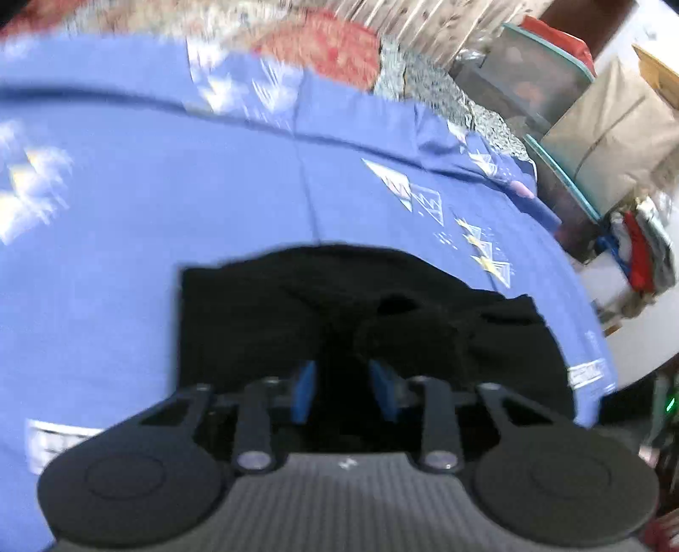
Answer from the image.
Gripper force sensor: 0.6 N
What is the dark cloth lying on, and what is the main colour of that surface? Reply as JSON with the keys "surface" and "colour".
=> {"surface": "bed", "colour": "blue"}
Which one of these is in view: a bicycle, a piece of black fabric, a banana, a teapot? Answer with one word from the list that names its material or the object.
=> fabric
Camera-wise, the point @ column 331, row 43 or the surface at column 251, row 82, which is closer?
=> It looks like the surface at column 251, row 82 is nearer.
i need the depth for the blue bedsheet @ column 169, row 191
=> 253 millimetres, roughly.
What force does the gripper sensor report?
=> 0.6 N
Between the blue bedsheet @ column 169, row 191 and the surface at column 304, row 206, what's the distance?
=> 143 millimetres
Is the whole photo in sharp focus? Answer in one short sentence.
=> No, parts of the photo are blurry, especially toward the left side.
